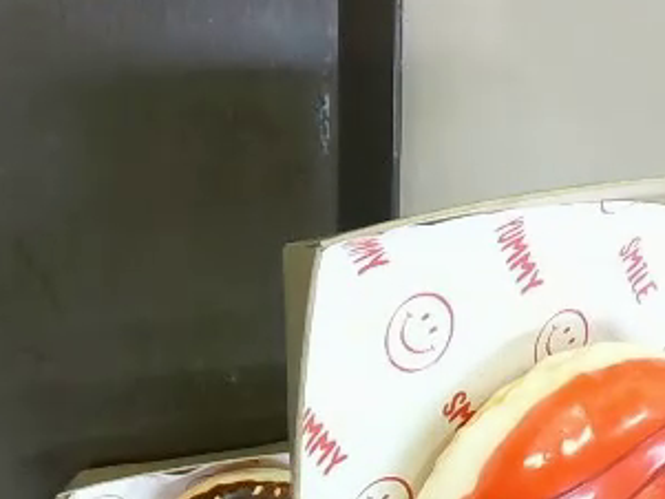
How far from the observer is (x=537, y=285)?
163mm

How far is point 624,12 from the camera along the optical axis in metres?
0.348

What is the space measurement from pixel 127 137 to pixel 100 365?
96mm

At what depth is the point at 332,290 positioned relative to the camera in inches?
5.62

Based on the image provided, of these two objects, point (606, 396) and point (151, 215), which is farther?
point (151, 215)

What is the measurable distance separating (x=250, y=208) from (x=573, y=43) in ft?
0.535

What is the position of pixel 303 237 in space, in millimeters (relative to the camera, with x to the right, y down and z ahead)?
(-12, -5, 334)

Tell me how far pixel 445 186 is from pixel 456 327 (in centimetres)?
19.6

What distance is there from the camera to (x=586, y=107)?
1.166 ft

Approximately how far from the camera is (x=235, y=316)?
0.335 meters

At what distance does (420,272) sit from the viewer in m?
0.150

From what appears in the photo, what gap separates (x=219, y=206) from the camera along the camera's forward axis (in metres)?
0.322

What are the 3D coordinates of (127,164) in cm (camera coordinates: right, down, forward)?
(-8.1, -3.4, 30.9)

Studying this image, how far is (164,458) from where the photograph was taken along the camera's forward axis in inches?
13.48

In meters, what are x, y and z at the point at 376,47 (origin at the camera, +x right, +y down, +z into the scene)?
(0.017, -0.080, 0.309)

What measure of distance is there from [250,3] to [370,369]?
0.200m

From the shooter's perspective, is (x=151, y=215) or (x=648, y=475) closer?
(x=648, y=475)

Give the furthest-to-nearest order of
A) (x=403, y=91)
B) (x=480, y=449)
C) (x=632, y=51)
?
(x=632, y=51) > (x=403, y=91) > (x=480, y=449)

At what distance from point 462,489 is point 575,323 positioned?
45 mm

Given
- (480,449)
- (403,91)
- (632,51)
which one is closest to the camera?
(480,449)

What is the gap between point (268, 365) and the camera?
345mm

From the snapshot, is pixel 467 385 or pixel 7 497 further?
pixel 7 497

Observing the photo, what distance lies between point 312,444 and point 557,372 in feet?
0.181
